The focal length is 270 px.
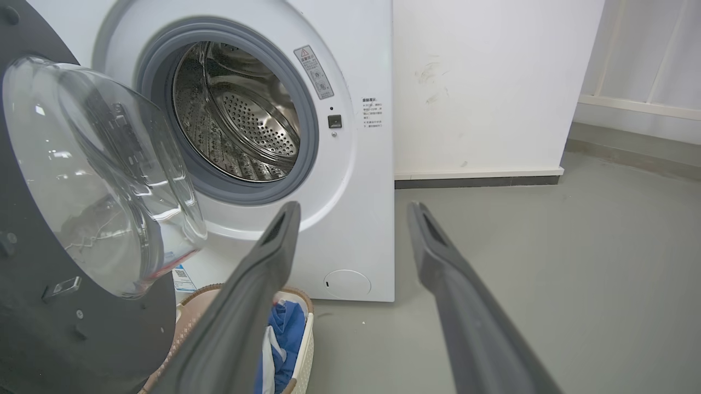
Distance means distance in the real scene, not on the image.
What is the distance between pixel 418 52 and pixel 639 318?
3.076 ft

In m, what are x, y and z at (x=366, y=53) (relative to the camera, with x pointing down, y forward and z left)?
(-0.201, 0.383, -0.026)

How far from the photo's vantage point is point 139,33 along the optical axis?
1.392 feet

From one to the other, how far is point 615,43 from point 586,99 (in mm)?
257

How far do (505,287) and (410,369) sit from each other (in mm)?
343

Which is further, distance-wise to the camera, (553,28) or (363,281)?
(553,28)

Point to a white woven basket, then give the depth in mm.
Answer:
[304, 350], 467 mm

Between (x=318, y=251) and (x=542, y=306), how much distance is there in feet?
1.852

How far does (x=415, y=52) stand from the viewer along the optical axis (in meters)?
0.901

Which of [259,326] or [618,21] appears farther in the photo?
[618,21]

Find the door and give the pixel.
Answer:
[99,174]

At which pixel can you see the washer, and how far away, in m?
(361, 230), 0.556 m

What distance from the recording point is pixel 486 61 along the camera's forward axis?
2.904 feet

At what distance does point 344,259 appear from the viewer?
0.607m

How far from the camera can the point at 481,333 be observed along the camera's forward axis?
0.064 m

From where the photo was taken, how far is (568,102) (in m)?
0.919

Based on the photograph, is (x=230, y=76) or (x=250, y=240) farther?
(x=230, y=76)

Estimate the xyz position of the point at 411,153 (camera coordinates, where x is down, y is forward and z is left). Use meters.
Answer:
(-0.166, 1.088, -0.254)

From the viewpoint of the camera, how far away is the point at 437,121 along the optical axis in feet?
3.312

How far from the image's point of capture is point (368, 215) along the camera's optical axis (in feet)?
1.744
